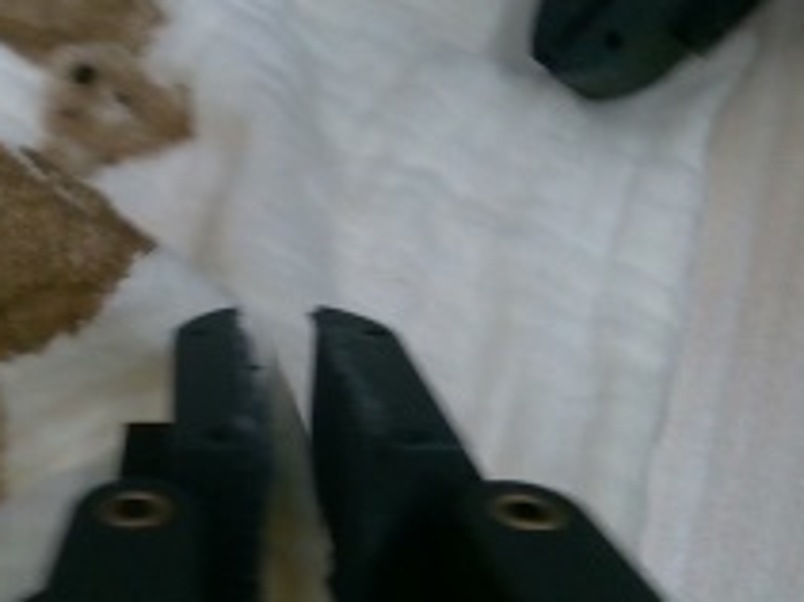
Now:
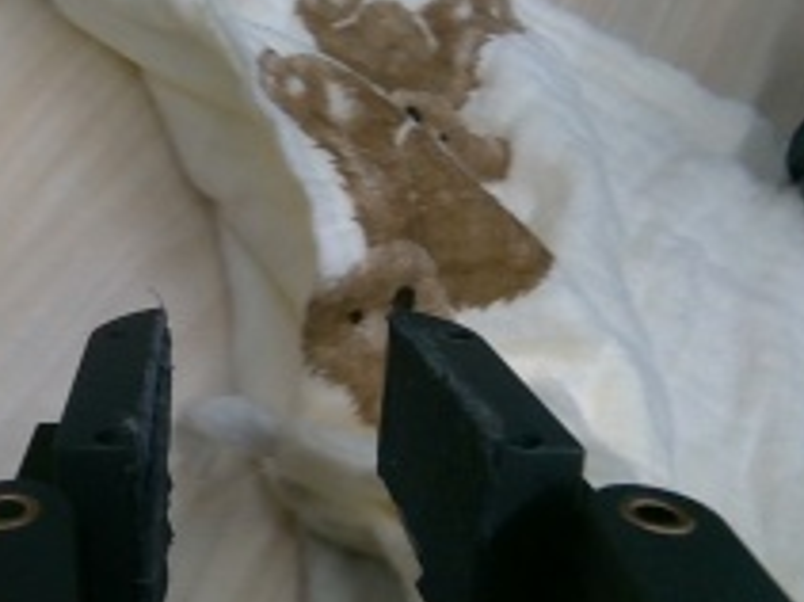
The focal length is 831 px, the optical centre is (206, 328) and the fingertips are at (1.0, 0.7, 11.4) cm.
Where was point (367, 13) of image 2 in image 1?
out of view
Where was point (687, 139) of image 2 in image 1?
[429, 36]
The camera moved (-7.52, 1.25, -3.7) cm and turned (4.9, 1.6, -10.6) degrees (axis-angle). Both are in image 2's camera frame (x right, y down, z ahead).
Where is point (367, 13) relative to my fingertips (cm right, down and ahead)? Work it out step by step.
Match in image 1: out of view, so can't triangulate
Estimated depth ≈ 23.0 cm
Right of the camera = (x - centre x) × depth / focal length = (367 - 206) × 23.0 / 831 = 4.5 cm
Down from the camera = (y - centre y) × depth / focal length = (13 - 328) × 23.0 / 831 = -8.7 cm
Offset = (right, down, depth) - fingertips = (4.5, -8.7, 23.0) - (1.0, 0.7, 11.4) = (3.5, -9.4, 11.6) cm
Between the fingers? no
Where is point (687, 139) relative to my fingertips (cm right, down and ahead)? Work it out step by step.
Match in image 1: (429, 36)
Lens distortion: small
Corrected for the turn = (429, 36) rotated by (-4.9, -1.6, 10.6) degrees = (441, 157)
Parallax in x = 441 - 687 = -246 px
Pixels from centre = 441 - 206 = 235 px
Depth = (focal length × move right - pixels from centre × move ahead) / parallax = (831 × (-7.52) - 235 × (-3.7)) / (-246) = (-6249.12 - (-869.5)) / (-246) = -5379.62 / (-246) = 21.9 cm
Right of the camera = (x - centre x) × depth / focal length = (687 - 206) × 21.9 / 831 = 12.7 cm
Down from the camera = (y - centre y) × depth / focal length = (139 - 328) × 21.9 / 831 = -5.0 cm
Offset = (right, down, depth) - fingertips = (12.7, -5.0, 21.9) - (1.0, 0.7, 11.4) = (11.7, -5.7, 10.5) cm
Between the fingers? no
